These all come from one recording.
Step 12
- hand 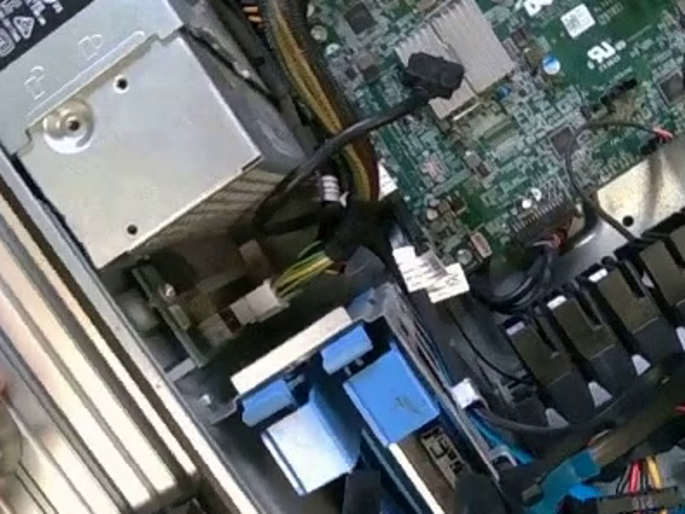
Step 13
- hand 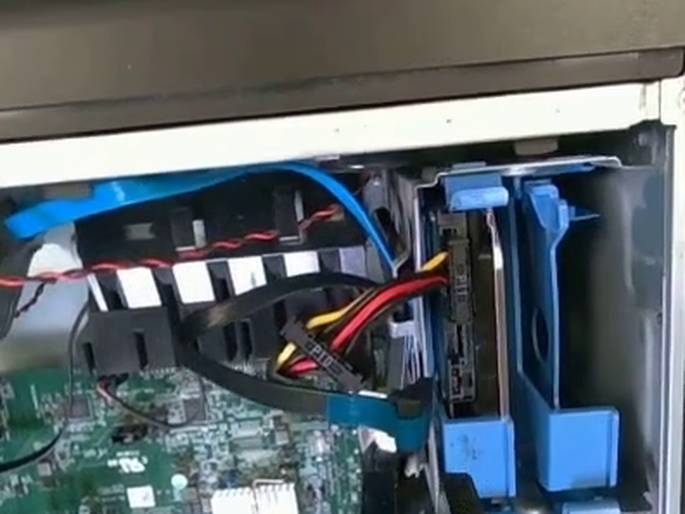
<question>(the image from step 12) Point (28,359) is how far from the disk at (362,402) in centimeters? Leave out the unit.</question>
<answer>26.4</answer>
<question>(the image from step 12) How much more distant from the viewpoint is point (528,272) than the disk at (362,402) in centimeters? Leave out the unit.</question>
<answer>12.9</answer>
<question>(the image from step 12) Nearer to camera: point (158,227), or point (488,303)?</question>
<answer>point (158,227)</answer>
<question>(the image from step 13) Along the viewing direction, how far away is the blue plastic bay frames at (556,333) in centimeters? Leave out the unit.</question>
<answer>22.5</answer>
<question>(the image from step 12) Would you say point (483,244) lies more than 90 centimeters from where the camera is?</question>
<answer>no</answer>
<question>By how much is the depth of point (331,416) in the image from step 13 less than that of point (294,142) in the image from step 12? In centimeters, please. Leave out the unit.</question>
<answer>16.2</answer>
